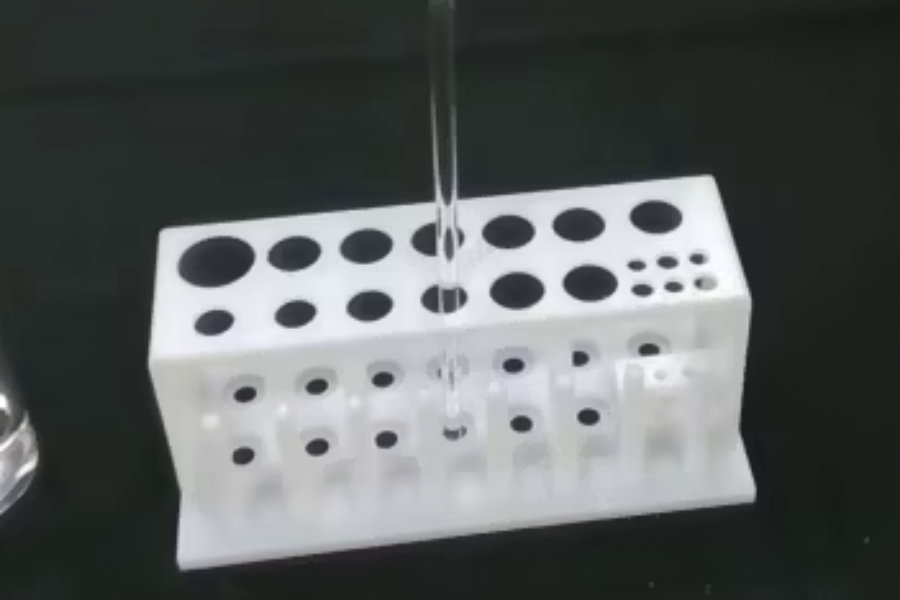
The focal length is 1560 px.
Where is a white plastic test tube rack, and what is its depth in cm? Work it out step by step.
Location: (606, 316)
Edges: (159, 401), (747, 330)
Size in pixels = √((747 - 159)² + (401 - 330)²) = 592 px
Real size ≈ 22.7 cm
Depth = focal length · real size / size in pixels = 1560 · 22.7 / 592 = 59.8 cm
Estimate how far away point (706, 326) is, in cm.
60.8
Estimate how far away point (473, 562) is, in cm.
61.5
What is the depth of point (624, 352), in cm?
61.4
